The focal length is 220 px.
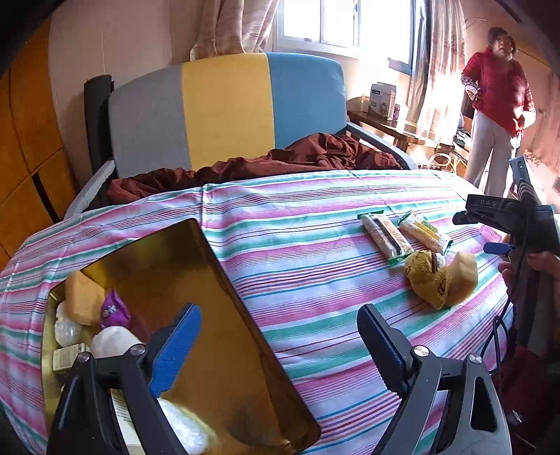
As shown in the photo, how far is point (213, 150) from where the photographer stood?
84.2cm

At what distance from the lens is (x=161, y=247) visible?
0.26 metres

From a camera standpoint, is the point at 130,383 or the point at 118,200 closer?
the point at 130,383

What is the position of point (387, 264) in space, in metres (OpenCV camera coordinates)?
(0.159, 0.029, 0.284)

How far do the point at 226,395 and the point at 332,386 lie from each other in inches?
3.97

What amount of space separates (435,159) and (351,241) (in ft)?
3.65

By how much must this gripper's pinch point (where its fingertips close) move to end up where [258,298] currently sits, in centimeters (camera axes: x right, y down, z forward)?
(-2.3, 2.7, 11.1)

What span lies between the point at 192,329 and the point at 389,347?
0.304 feet

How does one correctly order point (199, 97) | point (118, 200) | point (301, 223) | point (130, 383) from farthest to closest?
point (199, 97) > point (118, 200) > point (301, 223) > point (130, 383)

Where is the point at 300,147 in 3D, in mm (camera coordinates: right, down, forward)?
(64, -290, 593)

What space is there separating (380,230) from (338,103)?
0.86 meters

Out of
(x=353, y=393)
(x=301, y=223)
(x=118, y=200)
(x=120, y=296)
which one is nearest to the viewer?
(x=353, y=393)

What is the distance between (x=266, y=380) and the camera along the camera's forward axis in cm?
17.7

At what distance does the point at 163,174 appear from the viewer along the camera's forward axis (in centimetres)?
49.2

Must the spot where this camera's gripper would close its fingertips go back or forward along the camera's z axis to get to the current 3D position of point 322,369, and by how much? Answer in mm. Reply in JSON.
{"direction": "forward", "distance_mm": 50}

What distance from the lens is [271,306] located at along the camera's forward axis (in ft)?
0.77

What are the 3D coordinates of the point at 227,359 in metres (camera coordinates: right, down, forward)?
(-0.052, 0.116, 0.191)

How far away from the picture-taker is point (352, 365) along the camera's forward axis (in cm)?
18.2

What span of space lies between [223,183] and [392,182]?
40.3 centimetres

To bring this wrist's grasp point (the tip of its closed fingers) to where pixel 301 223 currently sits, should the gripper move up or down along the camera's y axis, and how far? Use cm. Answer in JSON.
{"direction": "up", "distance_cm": 6.9}

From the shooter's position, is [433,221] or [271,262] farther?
[433,221]

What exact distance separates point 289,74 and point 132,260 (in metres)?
0.95

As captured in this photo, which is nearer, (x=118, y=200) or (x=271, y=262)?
(x=271, y=262)

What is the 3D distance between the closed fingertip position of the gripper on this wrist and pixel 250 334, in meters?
0.10

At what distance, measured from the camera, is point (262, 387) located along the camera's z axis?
0.564 ft

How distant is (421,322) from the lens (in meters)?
0.21

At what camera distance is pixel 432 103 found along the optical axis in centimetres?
101.7
